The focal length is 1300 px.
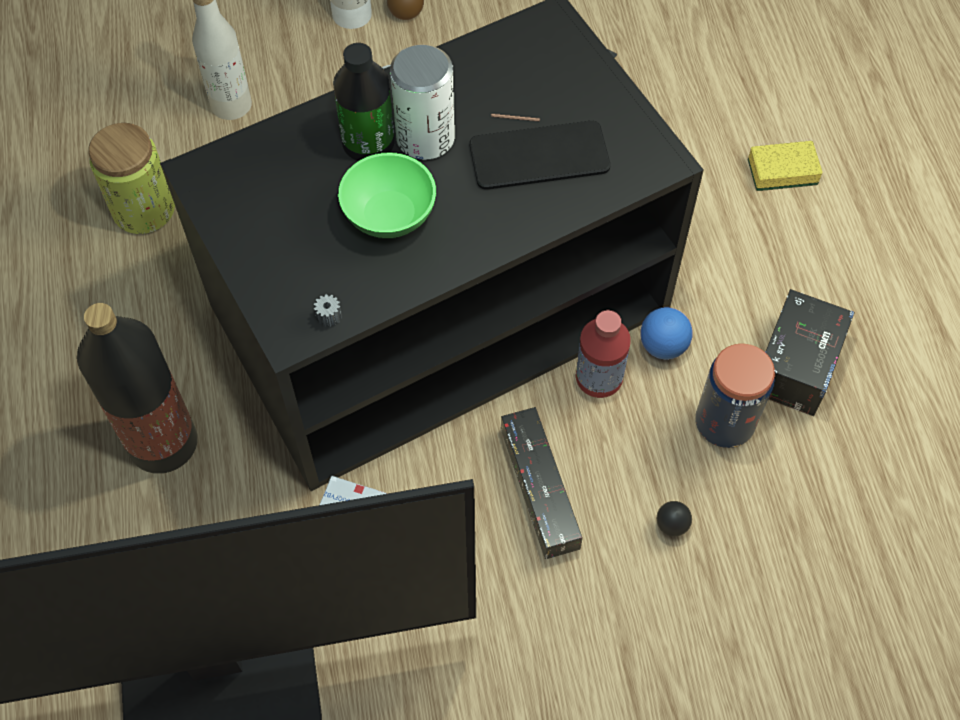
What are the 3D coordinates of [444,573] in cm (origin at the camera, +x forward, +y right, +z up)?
(128.9, -3.5, -21.2)

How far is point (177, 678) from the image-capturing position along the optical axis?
4.852ft

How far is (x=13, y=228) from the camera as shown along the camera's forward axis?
5.873 feet

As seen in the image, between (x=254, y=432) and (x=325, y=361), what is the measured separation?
0.19 metres

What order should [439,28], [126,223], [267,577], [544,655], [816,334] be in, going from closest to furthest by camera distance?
1. [267,577]
2. [544,655]
3. [816,334]
4. [126,223]
5. [439,28]

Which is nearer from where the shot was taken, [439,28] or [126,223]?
[126,223]

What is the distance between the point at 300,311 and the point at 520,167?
29.6cm

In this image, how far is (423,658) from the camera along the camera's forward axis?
4.920 ft

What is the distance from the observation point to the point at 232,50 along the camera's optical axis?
177.3cm

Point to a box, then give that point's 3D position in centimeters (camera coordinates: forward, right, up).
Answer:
(806, 350), at (161.5, 40.6, 1.2)

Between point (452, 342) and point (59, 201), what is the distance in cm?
66.0

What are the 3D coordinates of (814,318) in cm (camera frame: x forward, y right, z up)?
(163.7, 42.2, 5.2)

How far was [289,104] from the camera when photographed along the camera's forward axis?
1.89 metres

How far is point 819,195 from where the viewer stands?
5.951ft

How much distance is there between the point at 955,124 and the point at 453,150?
2.725 ft

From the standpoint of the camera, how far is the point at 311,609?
1.31 metres

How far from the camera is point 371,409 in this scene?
5.380ft

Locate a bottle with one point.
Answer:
(136, 390)

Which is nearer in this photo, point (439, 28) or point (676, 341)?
point (676, 341)
